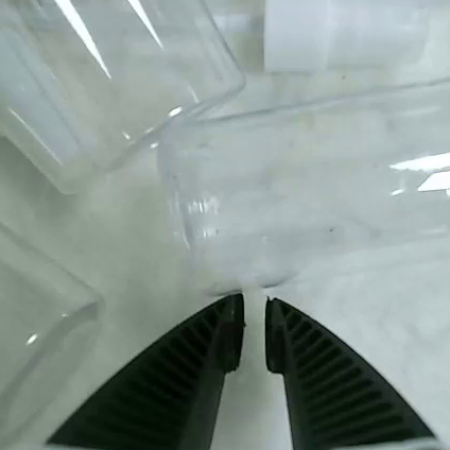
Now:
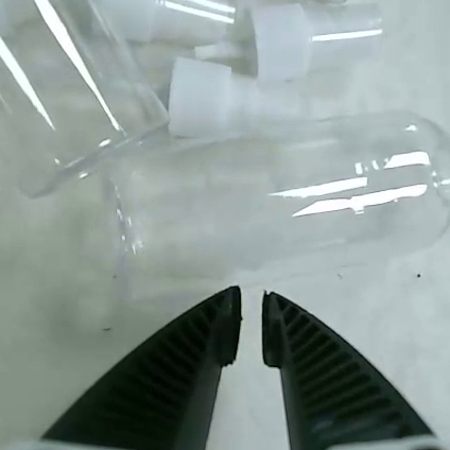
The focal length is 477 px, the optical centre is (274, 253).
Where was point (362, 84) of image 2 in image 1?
out of view
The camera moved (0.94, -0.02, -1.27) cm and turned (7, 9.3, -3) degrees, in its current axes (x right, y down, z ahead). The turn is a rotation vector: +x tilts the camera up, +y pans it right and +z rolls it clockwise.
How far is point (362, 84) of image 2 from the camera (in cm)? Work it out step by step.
In image 1: out of view, so can't triangulate
Depth by eye: about 17.9 cm
